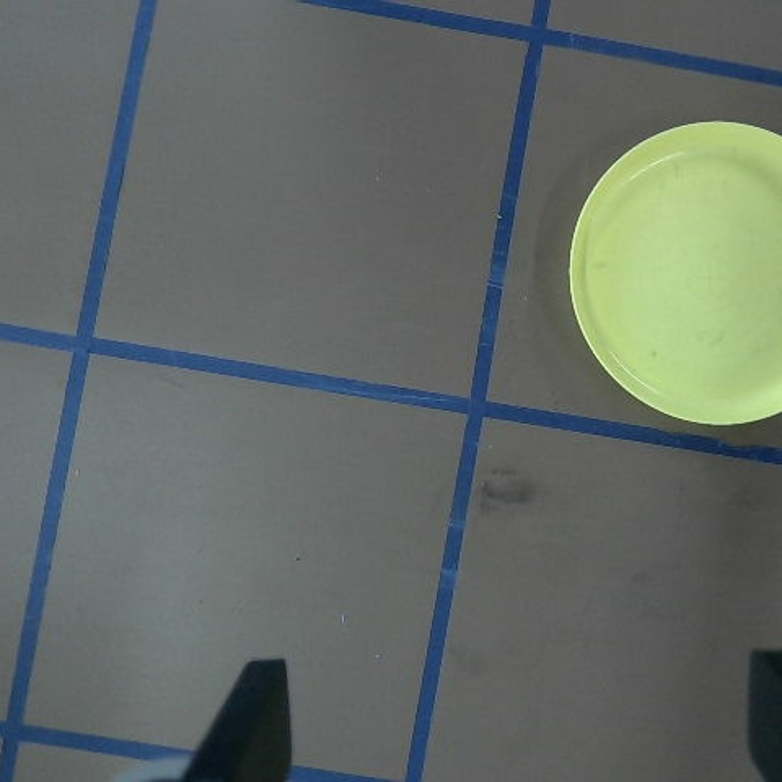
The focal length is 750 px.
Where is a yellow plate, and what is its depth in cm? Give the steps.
Position in the image: (719, 267)
Endpoints: (719, 123), (719, 422)
Size in the image = 422 − 123 = 299 px
Actual size ≈ 18.3 cm
Depth = focal length × actual size ÷ size in the image = 750 × 18.3 ÷ 299 = 45.9 cm
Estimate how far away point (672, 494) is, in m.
0.470
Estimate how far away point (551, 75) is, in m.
0.474
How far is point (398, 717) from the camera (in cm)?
46.1
